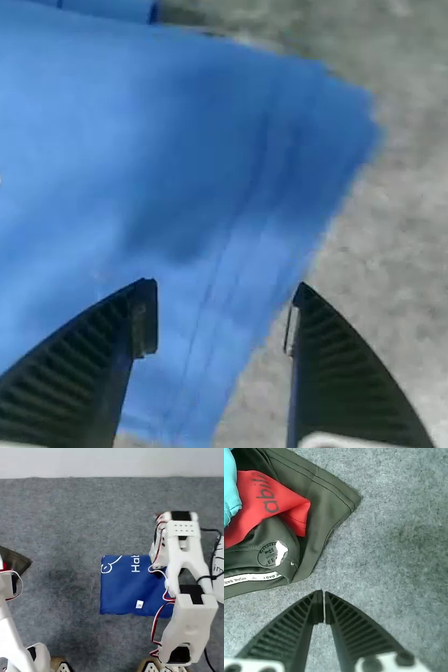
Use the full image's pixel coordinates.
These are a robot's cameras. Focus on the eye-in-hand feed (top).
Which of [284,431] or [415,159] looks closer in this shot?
[415,159]

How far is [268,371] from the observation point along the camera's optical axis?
8.04 inches

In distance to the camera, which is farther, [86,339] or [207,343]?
[207,343]

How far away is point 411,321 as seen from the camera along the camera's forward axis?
7.22 inches

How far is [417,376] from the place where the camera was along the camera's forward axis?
0.669 ft

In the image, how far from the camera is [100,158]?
127 mm

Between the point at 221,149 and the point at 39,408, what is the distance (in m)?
0.076

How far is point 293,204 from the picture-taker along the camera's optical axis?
5.67 inches

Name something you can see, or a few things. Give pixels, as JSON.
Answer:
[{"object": "blue shirt", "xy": [51, 225]}]

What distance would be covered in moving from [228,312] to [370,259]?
0.052m

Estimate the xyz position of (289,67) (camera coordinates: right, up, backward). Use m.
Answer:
(0.016, 0.038, -0.120)

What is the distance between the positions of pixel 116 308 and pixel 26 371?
0.030m

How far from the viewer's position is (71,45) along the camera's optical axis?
0.354ft

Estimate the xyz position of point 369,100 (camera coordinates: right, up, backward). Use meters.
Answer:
(0.038, 0.032, -0.130)

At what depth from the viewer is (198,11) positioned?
11.7cm

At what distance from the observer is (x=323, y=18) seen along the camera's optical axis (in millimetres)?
118

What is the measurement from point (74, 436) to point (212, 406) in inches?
5.74

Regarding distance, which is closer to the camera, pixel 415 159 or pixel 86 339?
pixel 86 339
